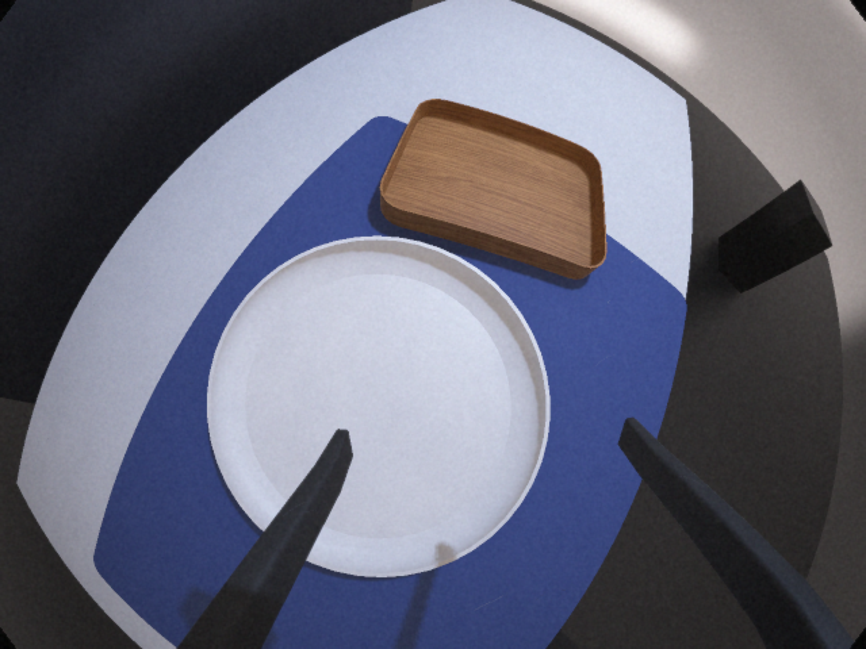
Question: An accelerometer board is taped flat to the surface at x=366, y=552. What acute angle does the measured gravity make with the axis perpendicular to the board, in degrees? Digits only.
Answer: 28

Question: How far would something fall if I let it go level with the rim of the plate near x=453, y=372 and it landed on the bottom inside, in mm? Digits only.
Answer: 18

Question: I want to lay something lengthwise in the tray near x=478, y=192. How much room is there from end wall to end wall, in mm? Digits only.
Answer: 194

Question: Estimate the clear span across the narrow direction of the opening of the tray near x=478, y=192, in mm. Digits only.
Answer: 152

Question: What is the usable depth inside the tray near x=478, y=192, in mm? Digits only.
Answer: 22

